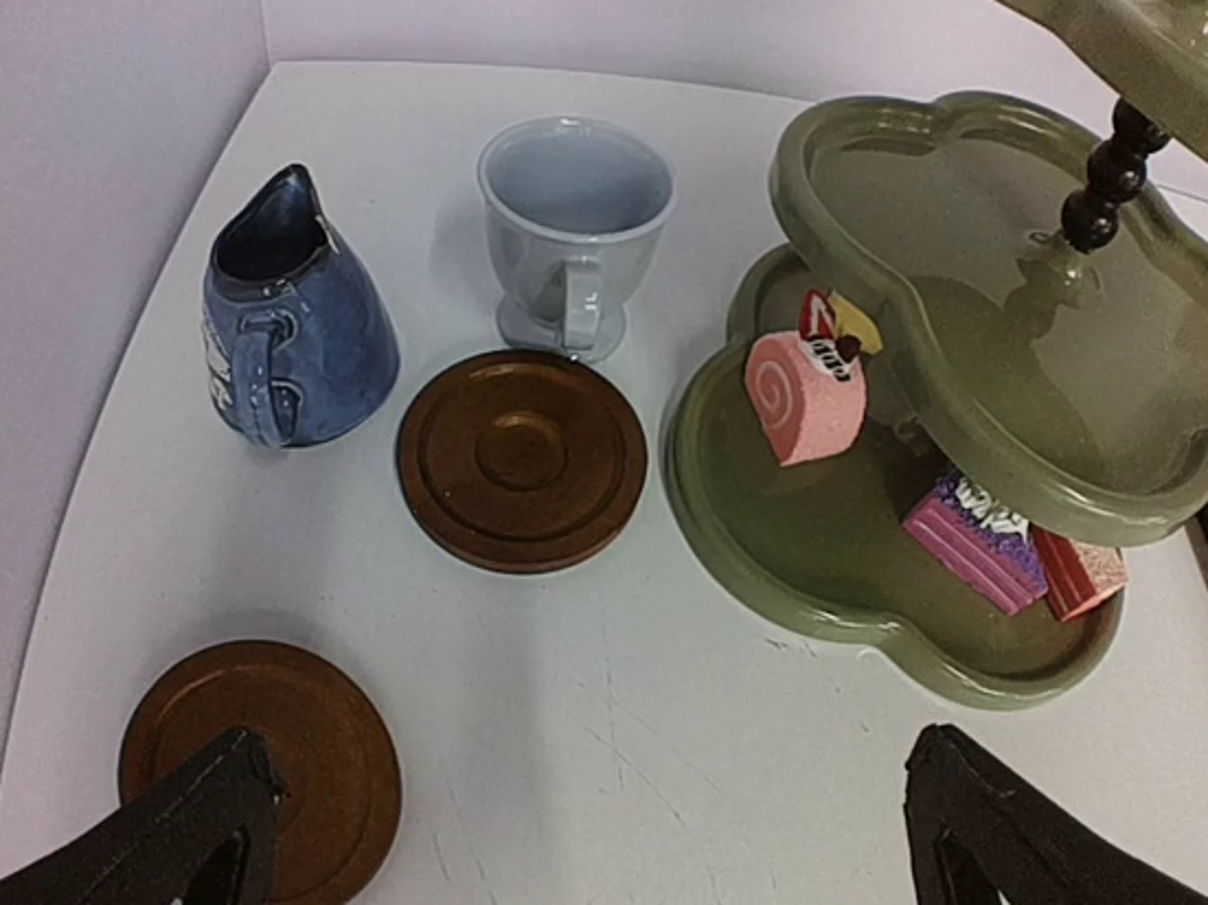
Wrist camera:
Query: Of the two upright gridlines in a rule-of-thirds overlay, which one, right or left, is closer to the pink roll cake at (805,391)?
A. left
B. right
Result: B. right
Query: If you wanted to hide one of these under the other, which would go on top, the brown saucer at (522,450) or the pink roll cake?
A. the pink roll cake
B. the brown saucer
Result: B. the brown saucer
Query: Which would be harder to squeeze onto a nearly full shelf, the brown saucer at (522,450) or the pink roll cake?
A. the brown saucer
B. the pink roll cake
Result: A. the brown saucer
